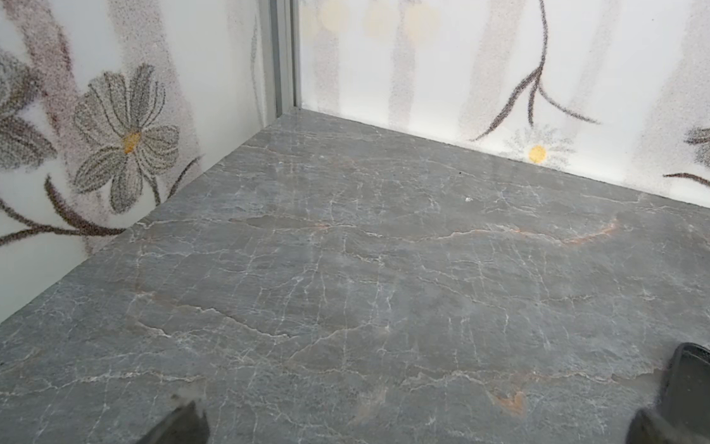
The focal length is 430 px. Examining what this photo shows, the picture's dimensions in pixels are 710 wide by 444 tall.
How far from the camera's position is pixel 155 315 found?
10.96 inches

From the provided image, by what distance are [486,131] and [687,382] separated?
311mm

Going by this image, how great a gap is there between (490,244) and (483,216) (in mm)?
34

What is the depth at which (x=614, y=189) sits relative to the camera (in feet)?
1.32

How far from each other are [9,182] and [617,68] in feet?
1.67

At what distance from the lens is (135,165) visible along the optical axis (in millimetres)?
383

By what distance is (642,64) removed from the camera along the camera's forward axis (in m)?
0.38

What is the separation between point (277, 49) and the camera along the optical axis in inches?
19.44

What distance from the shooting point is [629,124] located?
1.361 ft

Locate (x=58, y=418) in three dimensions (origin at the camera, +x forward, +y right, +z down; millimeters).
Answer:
(231, -137, 85)

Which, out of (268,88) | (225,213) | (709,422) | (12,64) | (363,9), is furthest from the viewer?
(268,88)

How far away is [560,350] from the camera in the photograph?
258mm

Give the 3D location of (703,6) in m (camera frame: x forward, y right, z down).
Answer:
(0.342, 0.325, -0.188)

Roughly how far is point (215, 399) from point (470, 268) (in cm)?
18.2

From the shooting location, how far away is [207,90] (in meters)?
0.43

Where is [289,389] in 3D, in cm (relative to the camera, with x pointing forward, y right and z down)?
(24.1, -3.2, 8.2)

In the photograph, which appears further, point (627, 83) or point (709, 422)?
point (627, 83)

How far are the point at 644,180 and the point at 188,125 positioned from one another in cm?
48.3

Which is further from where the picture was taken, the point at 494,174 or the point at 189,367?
the point at 494,174

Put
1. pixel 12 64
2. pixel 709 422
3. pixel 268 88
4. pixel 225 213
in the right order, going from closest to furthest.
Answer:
pixel 709 422
pixel 12 64
pixel 225 213
pixel 268 88

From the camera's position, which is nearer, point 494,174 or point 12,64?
point 12,64

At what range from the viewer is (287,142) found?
0.45m

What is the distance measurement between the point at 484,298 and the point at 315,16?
360 millimetres
